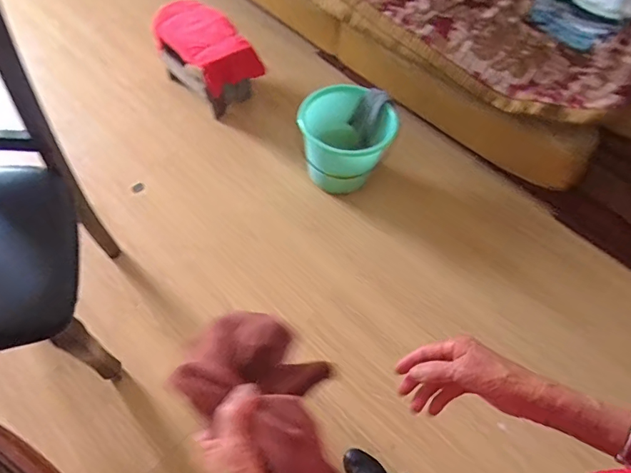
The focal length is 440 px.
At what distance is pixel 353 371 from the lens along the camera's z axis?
49.84 inches

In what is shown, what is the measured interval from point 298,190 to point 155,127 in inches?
24.96

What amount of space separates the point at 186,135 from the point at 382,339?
105.0cm

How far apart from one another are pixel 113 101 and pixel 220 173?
1.908ft

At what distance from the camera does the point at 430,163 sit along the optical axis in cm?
164.0

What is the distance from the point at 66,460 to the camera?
1.112 metres

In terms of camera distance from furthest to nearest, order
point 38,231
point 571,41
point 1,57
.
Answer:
point 571,41, point 38,231, point 1,57

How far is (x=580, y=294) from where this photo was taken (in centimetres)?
153.1

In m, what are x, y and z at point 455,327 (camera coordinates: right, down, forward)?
(0.433, 0.284, 1.374)

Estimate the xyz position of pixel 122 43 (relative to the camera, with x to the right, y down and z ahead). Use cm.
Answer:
(-86.6, -86.7, 194.9)

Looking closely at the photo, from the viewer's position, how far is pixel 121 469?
1116 millimetres

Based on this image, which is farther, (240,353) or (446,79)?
(446,79)

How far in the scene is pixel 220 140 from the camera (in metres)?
1.668

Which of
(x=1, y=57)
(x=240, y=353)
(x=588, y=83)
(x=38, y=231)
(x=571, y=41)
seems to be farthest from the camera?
(x=571, y=41)

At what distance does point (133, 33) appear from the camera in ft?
6.530

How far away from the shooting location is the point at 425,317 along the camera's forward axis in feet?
4.506

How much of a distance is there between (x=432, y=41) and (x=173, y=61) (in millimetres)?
963

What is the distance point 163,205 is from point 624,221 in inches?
61.92

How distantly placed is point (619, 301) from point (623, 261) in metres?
0.146

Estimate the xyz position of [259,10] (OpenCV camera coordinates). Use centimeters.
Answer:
(-25.6, -103.0, 199.6)

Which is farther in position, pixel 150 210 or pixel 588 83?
pixel 150 210

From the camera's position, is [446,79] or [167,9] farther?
[167,9]

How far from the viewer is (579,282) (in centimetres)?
154.0
